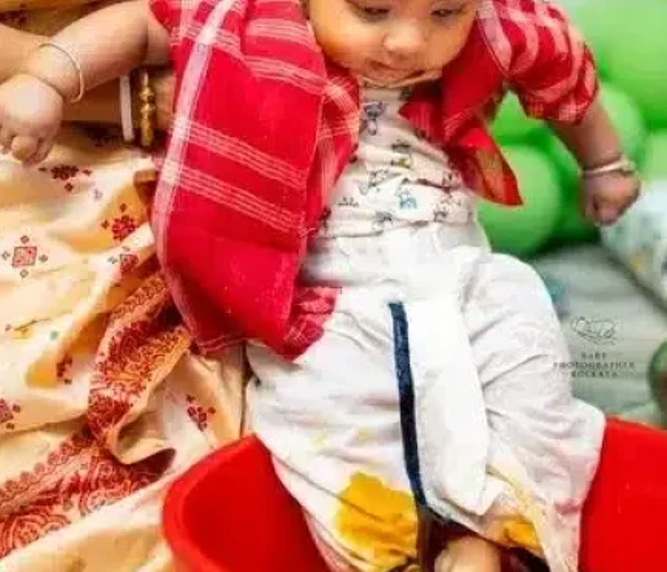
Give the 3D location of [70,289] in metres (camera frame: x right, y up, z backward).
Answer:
(-0.20, 0.00, -1.11)

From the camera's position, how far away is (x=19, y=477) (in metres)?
1.09

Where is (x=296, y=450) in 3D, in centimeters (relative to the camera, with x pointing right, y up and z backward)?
(-3, -12, -106)

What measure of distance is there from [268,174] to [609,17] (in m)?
1.35

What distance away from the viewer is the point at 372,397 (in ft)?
3.41

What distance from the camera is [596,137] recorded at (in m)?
1.25

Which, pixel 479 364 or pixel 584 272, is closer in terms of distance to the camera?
pixel 479 364

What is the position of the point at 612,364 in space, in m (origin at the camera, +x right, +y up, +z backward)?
(0.29, -0.08, -1.53)

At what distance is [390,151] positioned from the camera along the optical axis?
44.1 inches

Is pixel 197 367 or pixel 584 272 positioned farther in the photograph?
pixel 584 272

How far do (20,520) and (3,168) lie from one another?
0.26 meters

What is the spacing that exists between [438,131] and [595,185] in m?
0.21

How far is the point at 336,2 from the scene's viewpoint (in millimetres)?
1025

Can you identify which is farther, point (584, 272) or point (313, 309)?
point (584, 272)

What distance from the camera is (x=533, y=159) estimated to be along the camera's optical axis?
213 centimetres

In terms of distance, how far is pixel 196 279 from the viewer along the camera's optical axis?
3.56ft

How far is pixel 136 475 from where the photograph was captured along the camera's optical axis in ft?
3.65

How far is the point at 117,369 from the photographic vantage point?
1099mm

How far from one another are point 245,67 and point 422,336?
231mm

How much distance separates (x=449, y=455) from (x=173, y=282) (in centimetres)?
25

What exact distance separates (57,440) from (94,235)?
0.16 m
